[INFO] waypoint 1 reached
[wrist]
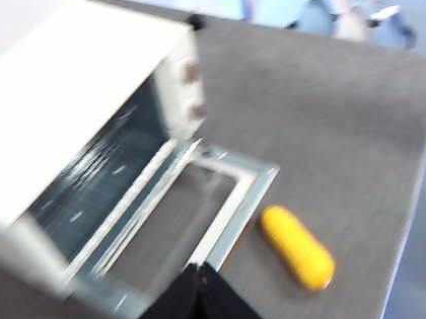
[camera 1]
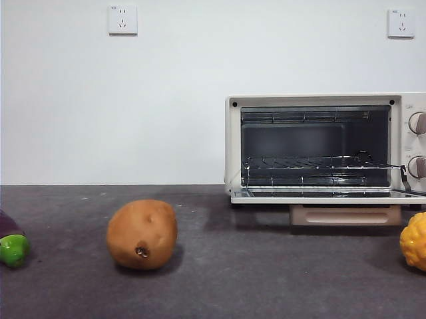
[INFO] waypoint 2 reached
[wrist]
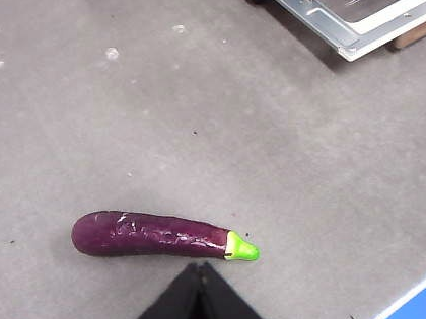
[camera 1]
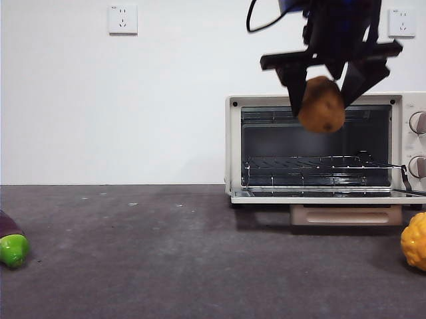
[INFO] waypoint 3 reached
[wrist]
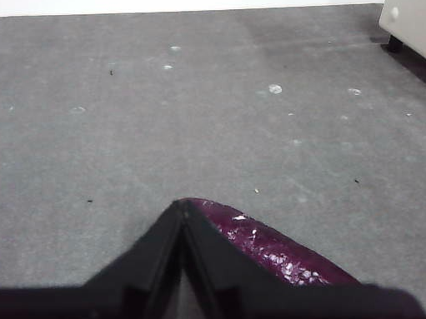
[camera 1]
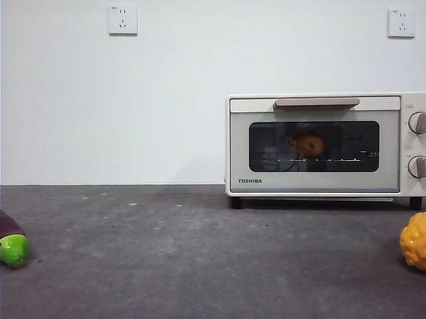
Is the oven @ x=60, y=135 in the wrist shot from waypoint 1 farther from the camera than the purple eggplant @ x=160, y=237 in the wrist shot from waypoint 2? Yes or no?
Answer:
Yes.
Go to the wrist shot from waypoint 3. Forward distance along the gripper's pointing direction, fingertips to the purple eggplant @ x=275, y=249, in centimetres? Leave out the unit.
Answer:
7.0
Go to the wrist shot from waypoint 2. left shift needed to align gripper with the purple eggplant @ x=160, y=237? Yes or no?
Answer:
Yes.
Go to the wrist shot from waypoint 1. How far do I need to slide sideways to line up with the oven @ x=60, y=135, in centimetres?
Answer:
15.5 left
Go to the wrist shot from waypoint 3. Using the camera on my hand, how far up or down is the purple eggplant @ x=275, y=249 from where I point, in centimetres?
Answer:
6.1 down
